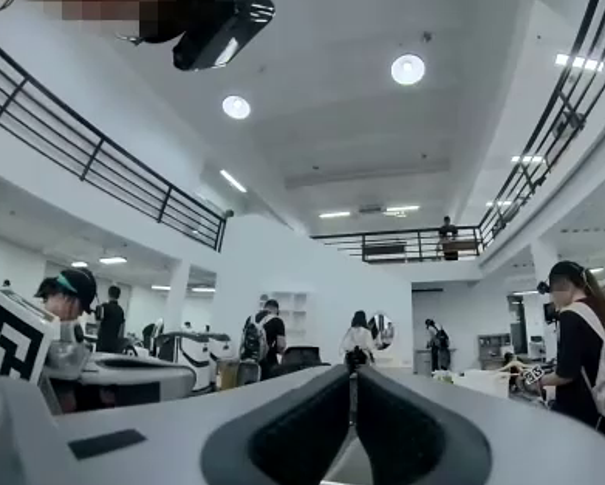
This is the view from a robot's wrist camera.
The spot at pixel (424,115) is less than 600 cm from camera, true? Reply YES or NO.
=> YES
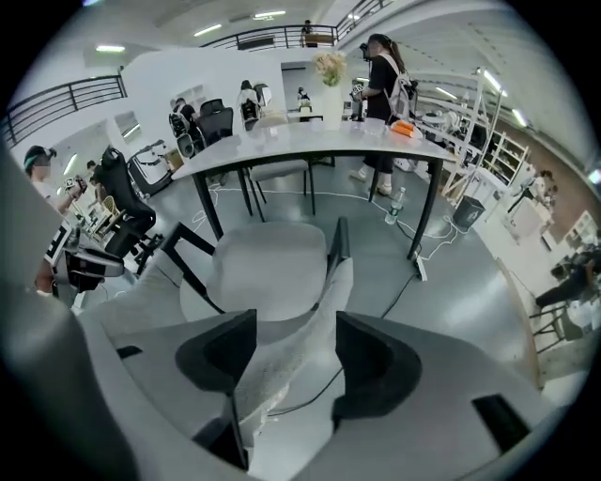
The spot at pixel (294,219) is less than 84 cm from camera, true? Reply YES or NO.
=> NO
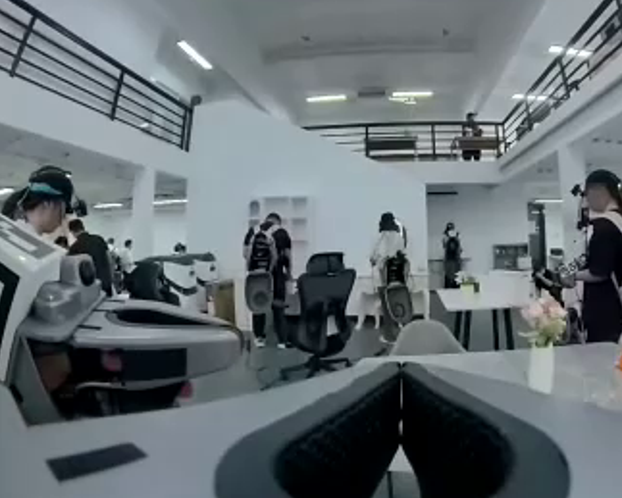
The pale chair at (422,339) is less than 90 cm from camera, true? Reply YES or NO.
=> NO
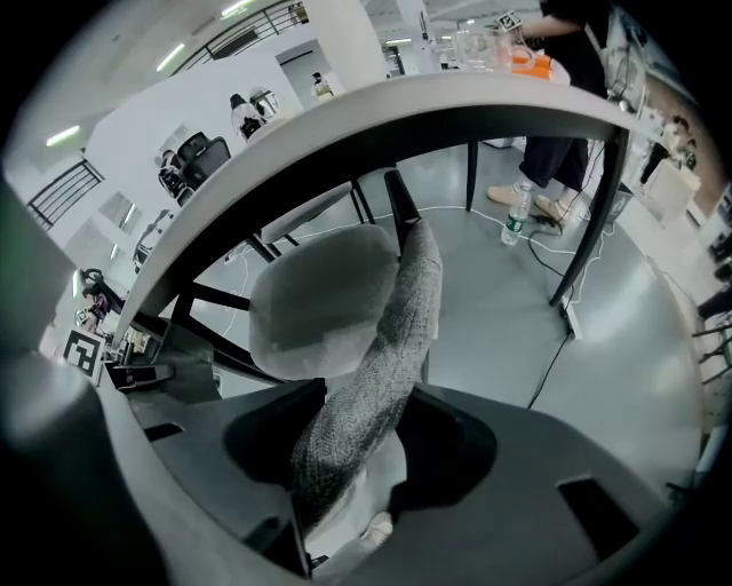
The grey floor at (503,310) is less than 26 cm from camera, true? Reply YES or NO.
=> NO
